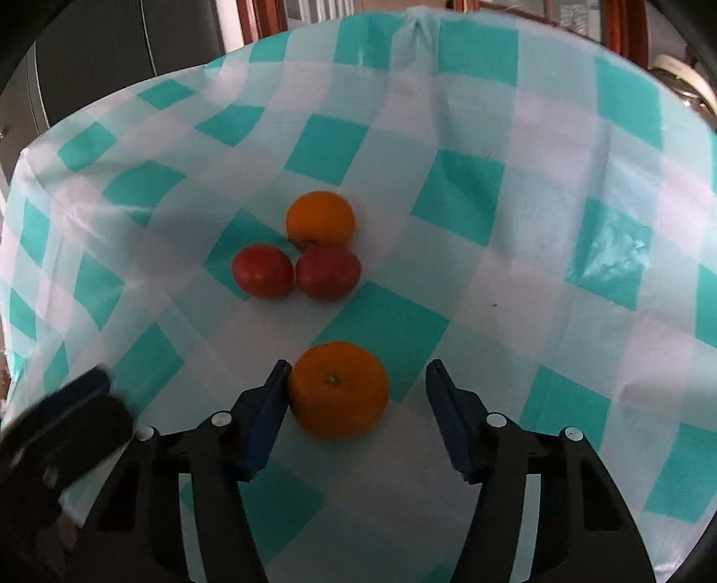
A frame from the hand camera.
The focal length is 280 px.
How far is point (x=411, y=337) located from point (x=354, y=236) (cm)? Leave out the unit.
8.0
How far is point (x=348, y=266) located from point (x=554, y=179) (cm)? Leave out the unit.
13.5
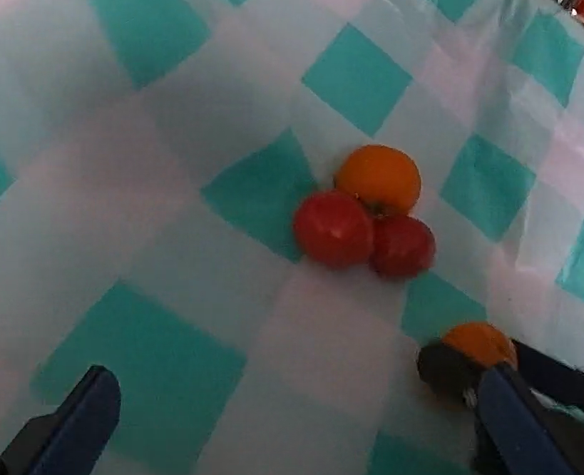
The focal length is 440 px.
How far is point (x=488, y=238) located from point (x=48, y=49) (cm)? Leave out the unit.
27.1
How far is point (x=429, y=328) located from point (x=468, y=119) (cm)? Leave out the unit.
15.2
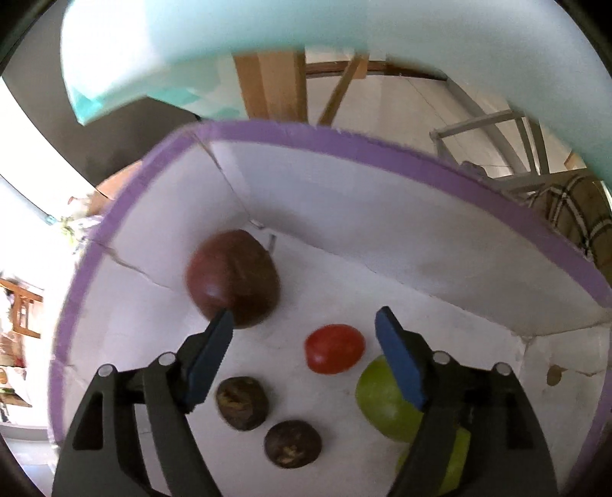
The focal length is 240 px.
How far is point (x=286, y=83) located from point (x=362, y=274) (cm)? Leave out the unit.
14.4
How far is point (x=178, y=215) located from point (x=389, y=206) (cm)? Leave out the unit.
12.8
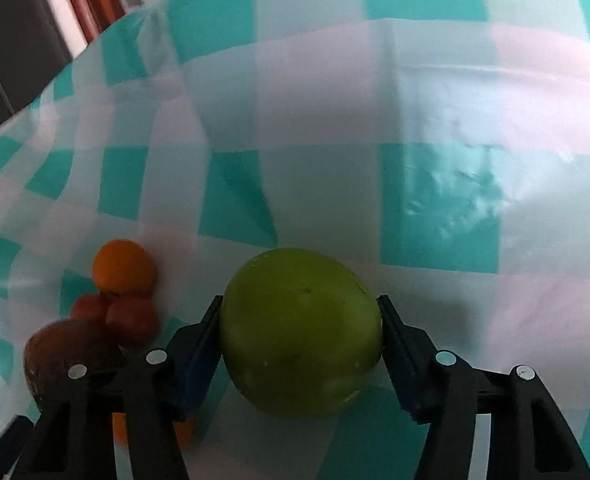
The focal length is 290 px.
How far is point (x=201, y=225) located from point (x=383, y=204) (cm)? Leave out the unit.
11.2
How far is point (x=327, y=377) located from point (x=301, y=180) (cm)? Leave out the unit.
8.9
